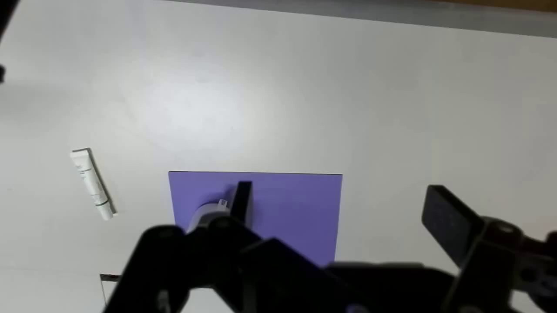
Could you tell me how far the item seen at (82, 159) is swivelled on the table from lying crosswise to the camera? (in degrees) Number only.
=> 80
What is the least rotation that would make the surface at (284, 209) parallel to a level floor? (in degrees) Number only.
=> 0
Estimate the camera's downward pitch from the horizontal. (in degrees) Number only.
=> 65
